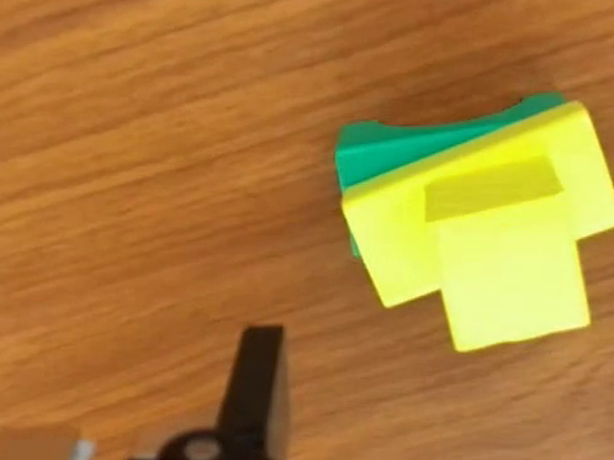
Prompt: Set the gripper width for the flatter yellow block seen at (x=496, y=207): how wide is it in centimetres? Leave out the unit.
Response: 2.7

